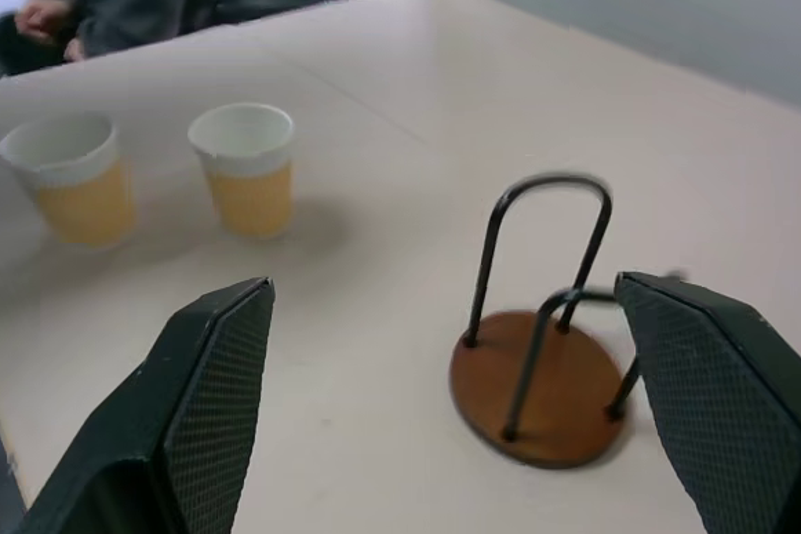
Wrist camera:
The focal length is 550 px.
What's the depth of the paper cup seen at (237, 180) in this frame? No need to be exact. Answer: It's roughly 0.38m from the lens.
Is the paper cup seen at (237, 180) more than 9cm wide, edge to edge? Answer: No
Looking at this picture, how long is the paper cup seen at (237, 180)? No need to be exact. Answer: It's 0.10m long.
